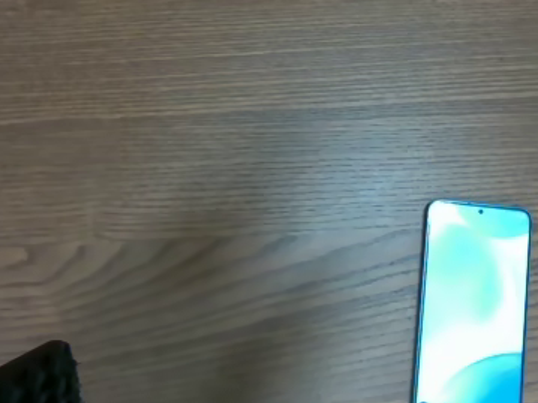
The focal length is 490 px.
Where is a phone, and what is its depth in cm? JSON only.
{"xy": [472, 301], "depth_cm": 34.1}
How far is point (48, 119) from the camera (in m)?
0.35
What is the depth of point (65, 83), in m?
0.35
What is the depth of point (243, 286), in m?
0.34
